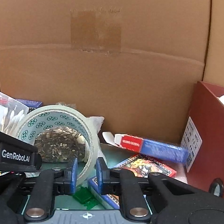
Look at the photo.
Question: What does the red-blue carton at (151, 146) measure across?
[A] 9.0 cm
[B] 4.3 cm
[C] 2.0 cm
[D] 18.9 cm
Answer: C

